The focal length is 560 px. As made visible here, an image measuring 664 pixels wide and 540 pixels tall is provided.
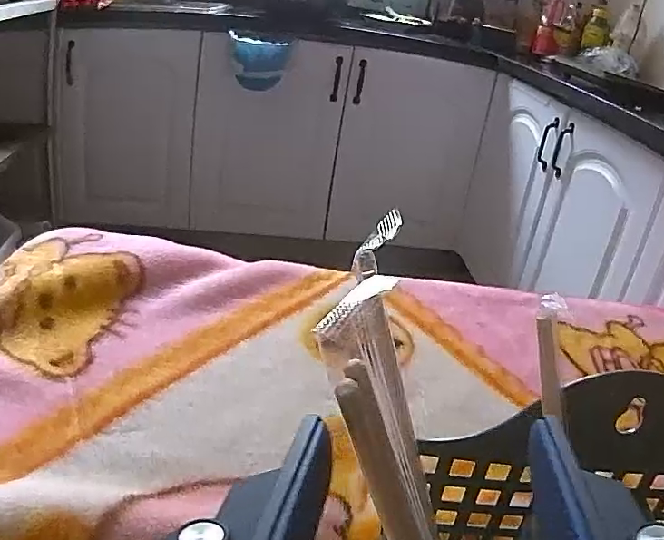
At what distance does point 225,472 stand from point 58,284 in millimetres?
236

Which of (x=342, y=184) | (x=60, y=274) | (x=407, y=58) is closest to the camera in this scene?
(x=60, y=274)

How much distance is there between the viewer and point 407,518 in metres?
0.14

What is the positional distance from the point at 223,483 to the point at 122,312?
0.20 metres

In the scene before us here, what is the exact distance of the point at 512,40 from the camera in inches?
66.69

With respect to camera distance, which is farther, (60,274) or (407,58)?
(407,58)

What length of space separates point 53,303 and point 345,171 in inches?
48.63

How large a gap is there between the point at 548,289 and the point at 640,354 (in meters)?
0.69

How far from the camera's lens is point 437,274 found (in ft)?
5.36

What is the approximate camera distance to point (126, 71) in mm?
1401

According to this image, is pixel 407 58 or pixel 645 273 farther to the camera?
pixel 407 58

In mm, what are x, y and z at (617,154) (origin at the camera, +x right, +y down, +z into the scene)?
(511, -218, 909)

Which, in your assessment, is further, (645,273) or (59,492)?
(645,273)

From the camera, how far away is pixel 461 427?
37.0cm

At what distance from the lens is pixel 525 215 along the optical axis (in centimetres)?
127.7

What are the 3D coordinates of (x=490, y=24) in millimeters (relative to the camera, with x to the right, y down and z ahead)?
(525, -872, 1778)

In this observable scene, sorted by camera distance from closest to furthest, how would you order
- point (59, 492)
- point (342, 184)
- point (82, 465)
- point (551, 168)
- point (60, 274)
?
point (59, 492), point (82, 465), point (60, 274), point (551, 168), point (342, 184)

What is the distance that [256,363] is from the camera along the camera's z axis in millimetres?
409

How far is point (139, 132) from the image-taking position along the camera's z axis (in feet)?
4.88

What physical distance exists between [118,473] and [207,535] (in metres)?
0.26

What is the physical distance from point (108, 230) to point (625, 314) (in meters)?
1.48

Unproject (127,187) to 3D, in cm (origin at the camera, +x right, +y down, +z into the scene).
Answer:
(-60.7, -24.3, 156.4)

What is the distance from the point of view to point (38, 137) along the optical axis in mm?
1349
